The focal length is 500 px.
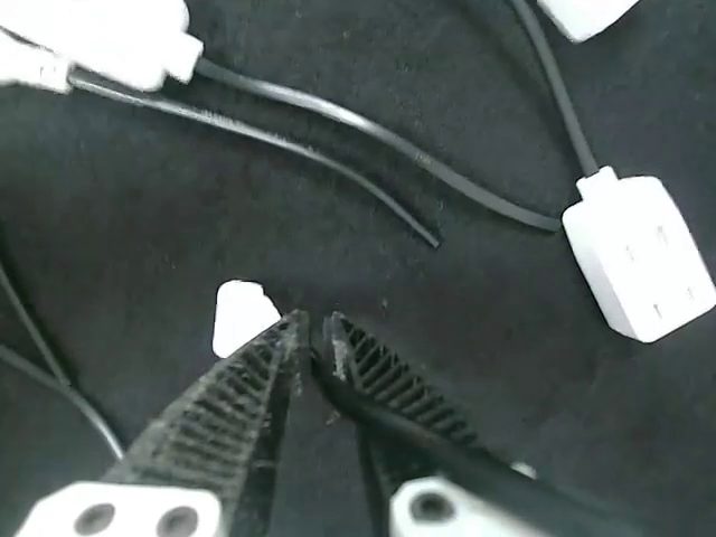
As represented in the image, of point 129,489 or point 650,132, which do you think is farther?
point 650,132

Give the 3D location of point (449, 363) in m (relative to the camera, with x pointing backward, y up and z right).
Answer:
(-0.180, -0.034, 0.028)

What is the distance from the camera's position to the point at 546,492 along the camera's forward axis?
7.6 cm

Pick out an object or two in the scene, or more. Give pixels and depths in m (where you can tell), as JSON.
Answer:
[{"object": "white outlet socket", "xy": [643, 270], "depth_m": 0.161}, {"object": "black cable", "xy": [386, 423]}, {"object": "white plug", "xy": [241, 319], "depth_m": 0.168}]

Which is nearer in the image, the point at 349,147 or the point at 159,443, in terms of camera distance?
the point at 159,443

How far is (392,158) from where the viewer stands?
0.165 meters

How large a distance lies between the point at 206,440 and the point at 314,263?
87mm

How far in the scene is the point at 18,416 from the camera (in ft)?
0.566

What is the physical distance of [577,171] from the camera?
0.170 m

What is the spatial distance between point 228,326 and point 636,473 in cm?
16.4

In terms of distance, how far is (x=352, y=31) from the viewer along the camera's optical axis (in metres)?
0.156

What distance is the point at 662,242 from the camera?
0.160 meters

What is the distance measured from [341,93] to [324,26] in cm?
2.0

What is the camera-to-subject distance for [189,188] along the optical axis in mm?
162

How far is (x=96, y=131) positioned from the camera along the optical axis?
157 millimetres

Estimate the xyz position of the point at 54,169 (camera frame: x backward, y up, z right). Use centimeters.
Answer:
(-15.8, 3.1, -9.9)

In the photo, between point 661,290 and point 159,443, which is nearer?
point 159,443

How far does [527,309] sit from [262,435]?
0.115 m
